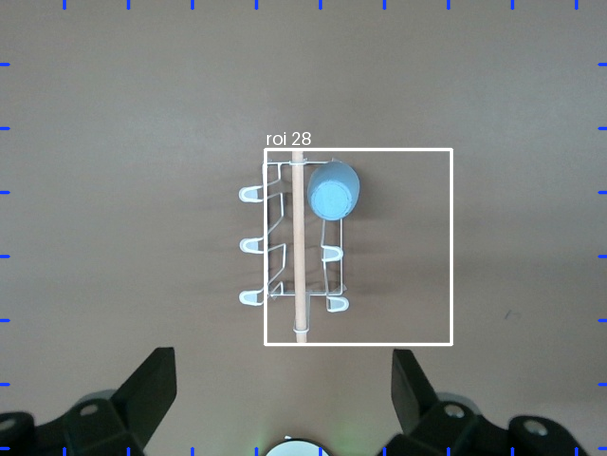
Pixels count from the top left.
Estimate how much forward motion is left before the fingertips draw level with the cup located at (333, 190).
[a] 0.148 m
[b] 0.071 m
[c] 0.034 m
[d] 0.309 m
[d] 0.309 m
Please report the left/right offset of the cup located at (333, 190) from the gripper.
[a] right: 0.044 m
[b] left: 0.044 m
[a] right: 0.044 m
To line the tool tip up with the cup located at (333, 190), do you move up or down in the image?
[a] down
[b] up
[b] up
